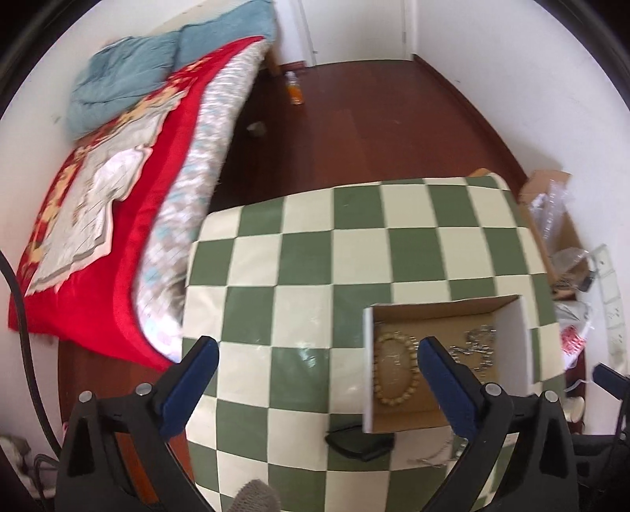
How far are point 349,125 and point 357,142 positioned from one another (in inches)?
6.08

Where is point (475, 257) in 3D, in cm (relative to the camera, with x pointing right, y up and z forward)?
(21.8, 1.3, 28.0)

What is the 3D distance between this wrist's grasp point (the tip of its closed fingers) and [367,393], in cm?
10.1

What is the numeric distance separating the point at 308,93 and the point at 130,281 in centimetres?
154.0

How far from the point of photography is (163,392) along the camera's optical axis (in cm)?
6.2

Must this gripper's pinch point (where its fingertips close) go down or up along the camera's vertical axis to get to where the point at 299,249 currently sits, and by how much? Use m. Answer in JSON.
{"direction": "up", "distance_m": 0.059}

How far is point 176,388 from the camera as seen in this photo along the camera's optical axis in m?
0.066

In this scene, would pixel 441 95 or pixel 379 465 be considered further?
pixel 441 95

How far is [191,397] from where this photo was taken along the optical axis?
0.074 metres

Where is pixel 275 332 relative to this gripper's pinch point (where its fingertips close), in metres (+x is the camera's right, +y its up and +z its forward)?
(-0.051, -0.047, 0.159)

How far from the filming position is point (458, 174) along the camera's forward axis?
2.817 feet

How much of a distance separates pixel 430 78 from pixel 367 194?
68.72 inches

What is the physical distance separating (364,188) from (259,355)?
0.280 m

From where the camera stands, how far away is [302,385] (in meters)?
0.259

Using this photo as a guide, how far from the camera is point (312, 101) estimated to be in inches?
48.57

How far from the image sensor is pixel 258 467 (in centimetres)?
22.1

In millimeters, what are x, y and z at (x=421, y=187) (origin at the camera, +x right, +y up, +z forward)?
(164, 124, 337)

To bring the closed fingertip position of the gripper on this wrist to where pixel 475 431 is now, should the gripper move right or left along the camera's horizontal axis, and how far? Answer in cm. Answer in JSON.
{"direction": "right", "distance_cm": 5.0}

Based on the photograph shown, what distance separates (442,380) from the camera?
0.259 ft

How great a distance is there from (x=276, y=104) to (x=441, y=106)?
103.6 cm

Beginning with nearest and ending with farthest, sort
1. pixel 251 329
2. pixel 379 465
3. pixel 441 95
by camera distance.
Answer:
pixel 379 465, pixel 251 329, pixel 441 95

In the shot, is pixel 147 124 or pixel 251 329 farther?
pixel 147 124

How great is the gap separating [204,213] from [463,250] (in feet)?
1.536

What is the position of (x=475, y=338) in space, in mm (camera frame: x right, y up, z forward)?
(195, -87, 240)

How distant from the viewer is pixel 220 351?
29.0 cm

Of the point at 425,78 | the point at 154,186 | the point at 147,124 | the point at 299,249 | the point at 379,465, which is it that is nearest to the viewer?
the point at 379,465

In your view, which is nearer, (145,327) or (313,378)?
(313,378)
